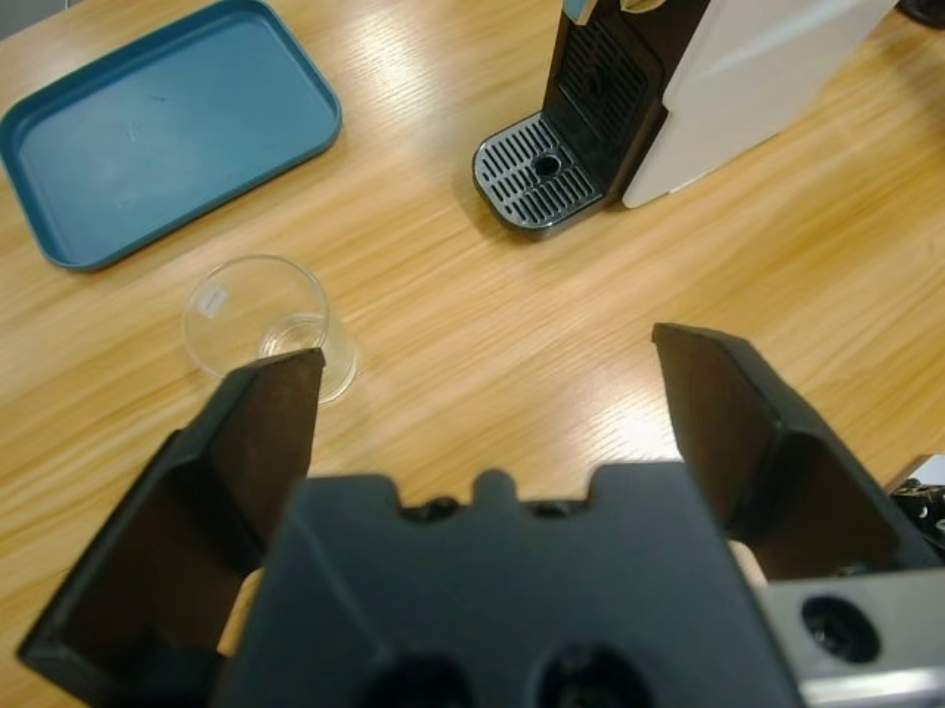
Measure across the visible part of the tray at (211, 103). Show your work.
Actual size ≈ 24.1 cm
Edges: (23, 204), (305, 55)
Apparent size = sqrt((305 - 23)^2 + (204 - 55)^2) = 319 px
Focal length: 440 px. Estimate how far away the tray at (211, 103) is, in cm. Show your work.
Depth = focal length * actual size / apparent size = 440 * 24.1 / 319 = 33.2 cm
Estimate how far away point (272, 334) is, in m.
0.308
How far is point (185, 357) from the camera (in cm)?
30.1
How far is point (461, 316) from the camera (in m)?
0.319
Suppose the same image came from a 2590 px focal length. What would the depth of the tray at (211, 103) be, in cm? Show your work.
Depth = focal length * actual size / apparent size = 2590 * 24.1 / 319 = 195.7 cm
